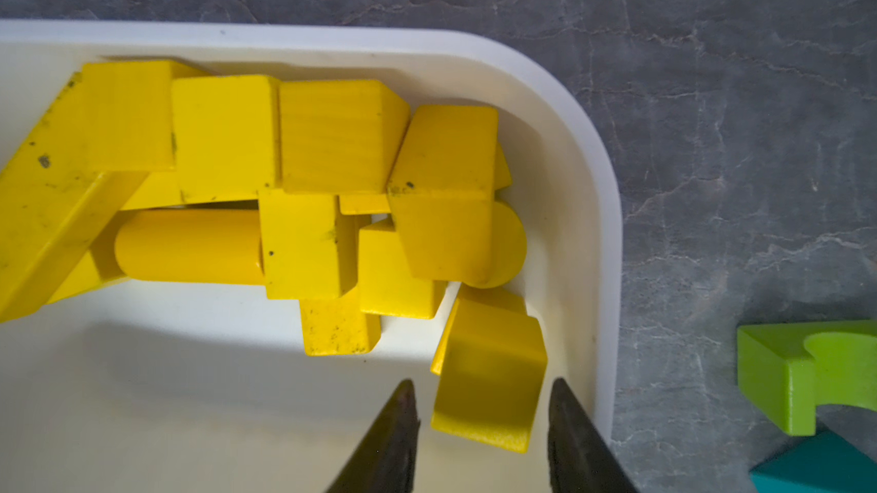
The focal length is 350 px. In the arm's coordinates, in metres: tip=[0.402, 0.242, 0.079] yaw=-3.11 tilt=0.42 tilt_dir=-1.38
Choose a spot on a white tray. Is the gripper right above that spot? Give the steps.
White tray: at (598, 204)
Where the gripper would land: (489, 318)
Error right in the picture ≈ 0.030 m
Error up in the picture ≈ 0.052 m
Picture right, in the arm's axes = (cos(yaw), sin(yaw)) = (cos(-3.11), sin(-3.11)) = (-1.000, -0.032)
Picture up, in the arm's axes = (-sin(yaw), cos(yaw)) = (0.032, -1.000)
Move = error right × picture right + error up × picture up = 0.030 × (-1.000, -0.032) + 0.052 × (0.032, -1.000) = (-0.028, -0.053) m
Target = tip + move = (0.402, 0.242) + (-0.028, -0.053) = (0.374, 0.189) m
Distance to move = √((-0.028)² + (-0.053)²) = 0.060 m
Lined up (within 0.02 m)? 0.060 ≥ 0.02, so no
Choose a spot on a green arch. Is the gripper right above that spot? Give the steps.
Green arch: at (848, 375)
Where the gripper would land: (489, 318)
Error right in the picture ≈ 0.145 m
Error up in the picture ≈ -0.015 m
Picture right, in the arm's axes = (cos(yaw), sin(yaw)) = (cos(-3.11), sin(-3.11)) = (-1.000, -0.032)
Picture up, in the arm's axes = (-sin(yaw), cos(yaw)) = (0.032, -1.000)
Move = error right × picture right + error up × picture up = 0.145 × (-1.000, -0.032) + (-0.015) × (0.032, -1.000) = (-0.145, 0.010) m
Target = tip + move = (0.402, 0.242) + (-0.145, 0.010) = (0.257, 0.252) m
Distance to move = √((-0.145)² + 0.010²) = 0.145 m
Lined up (within 0.02 m)? 0.145 ≥ 0.02, so no
